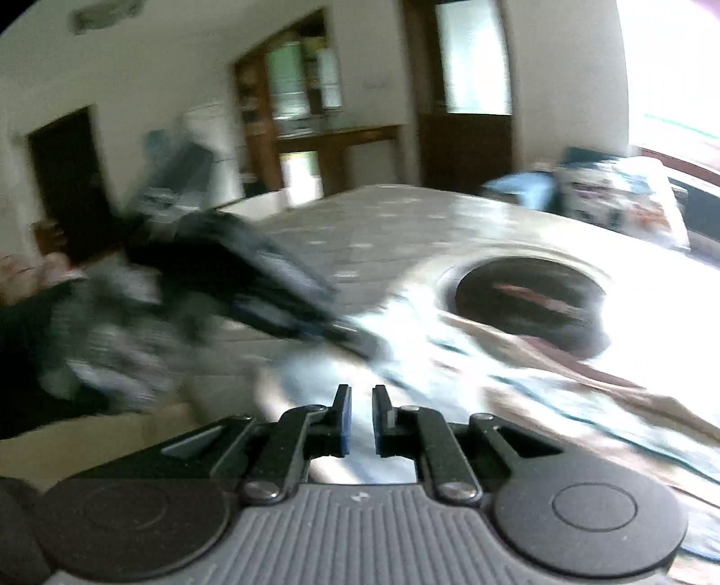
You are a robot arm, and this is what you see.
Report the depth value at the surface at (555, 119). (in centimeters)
Around 150.4 cm.
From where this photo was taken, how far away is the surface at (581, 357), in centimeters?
Around 26.4 cm.
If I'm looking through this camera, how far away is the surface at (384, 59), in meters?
Around 2.133 m.
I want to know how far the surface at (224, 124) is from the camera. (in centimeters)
Around 355.8 cm.
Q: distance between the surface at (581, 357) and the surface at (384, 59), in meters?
Around 2.780 m.
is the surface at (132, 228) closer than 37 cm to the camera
Yes.
